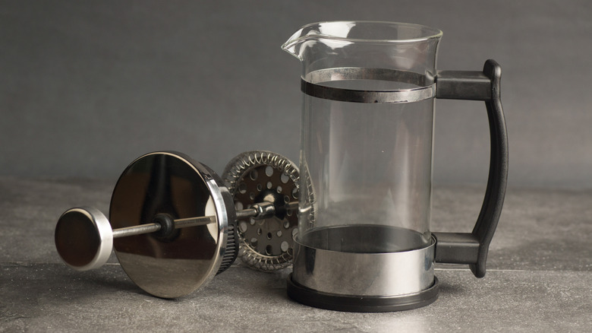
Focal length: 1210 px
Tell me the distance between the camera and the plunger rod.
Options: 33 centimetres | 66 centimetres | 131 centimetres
66 centimetres
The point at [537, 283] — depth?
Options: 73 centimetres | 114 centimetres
73 centimetres
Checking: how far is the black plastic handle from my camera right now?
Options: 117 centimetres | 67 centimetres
67 centimetres
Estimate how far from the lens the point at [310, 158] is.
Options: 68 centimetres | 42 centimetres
68 centimetres
